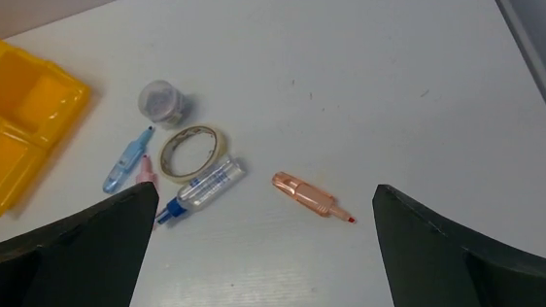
(1) Please say if the small jar @ (162, 103) is on the left or right of the tool.
a. right
b. left
Solution: b
(2) How deep is the small jar @ (162, 103) relative to the fingertips, in the gripper's pointing direction?
a. 0.142 metres
b. 0.309 metres
c. 0.671 metres
Solution: b
